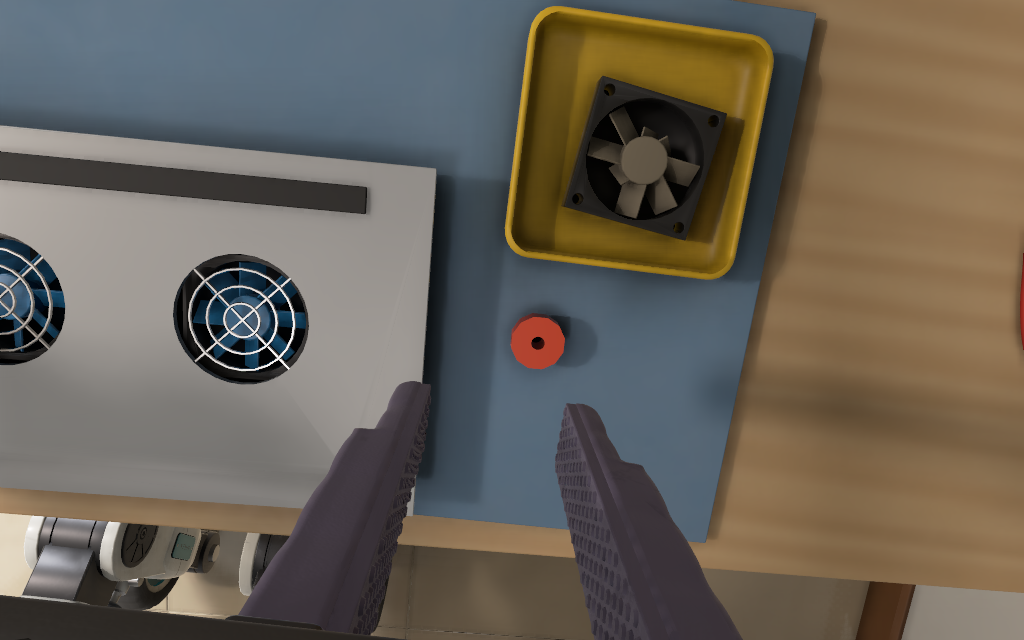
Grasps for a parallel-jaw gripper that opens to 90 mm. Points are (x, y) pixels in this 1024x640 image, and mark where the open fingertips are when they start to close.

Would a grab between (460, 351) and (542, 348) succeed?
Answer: No

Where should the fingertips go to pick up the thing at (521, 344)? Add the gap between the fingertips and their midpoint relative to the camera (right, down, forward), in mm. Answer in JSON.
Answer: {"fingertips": [[492, 351], [581, 323]], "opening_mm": 48, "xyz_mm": [13, 9, 306]}

